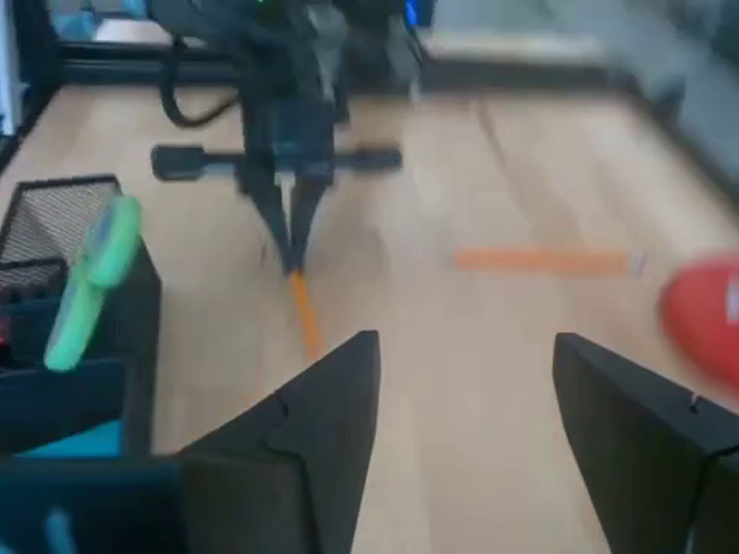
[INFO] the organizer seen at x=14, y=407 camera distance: 28 cm
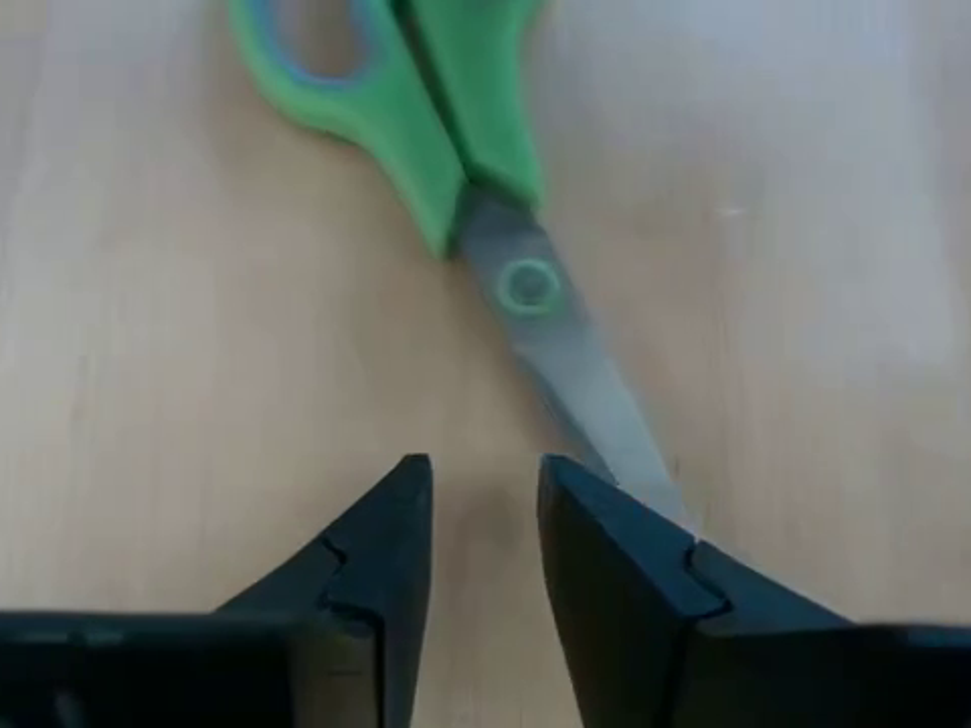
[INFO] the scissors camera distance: 12 cm
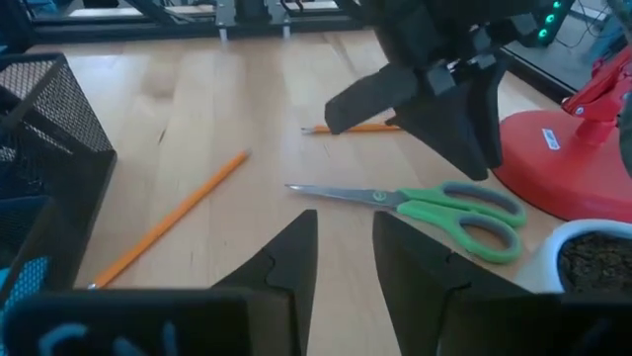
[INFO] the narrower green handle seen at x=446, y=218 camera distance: 25 cm
